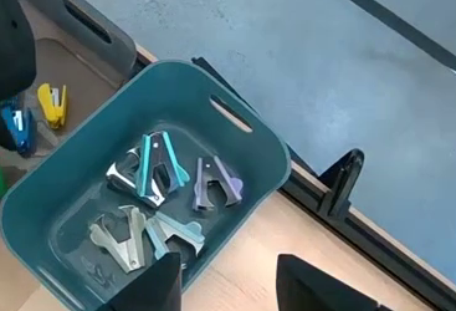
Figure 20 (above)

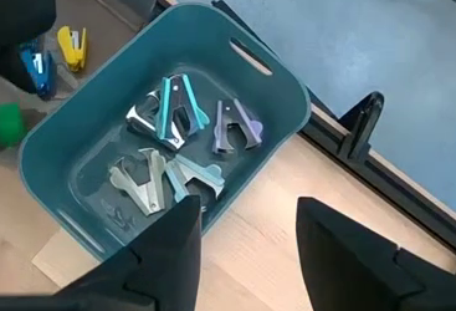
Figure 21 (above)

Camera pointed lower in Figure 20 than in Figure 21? no
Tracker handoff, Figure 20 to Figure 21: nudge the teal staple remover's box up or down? up
